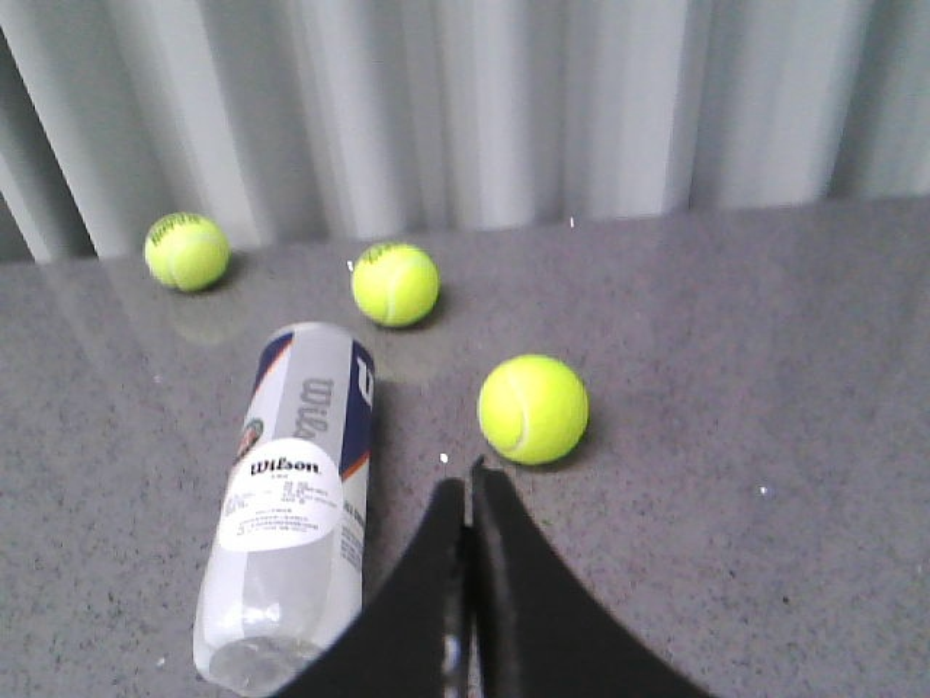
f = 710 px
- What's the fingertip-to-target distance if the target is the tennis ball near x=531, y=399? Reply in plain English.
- Straight-line range from the fingertips to the tennis ball near x=531, y=399: 301 millimeters.
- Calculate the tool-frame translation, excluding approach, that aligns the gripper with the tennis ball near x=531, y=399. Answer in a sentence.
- To line the gripper up with the tennis ball near x=531, y=399 in its own frame, it should move 36 millimeters to the right and 111 millimeters down.
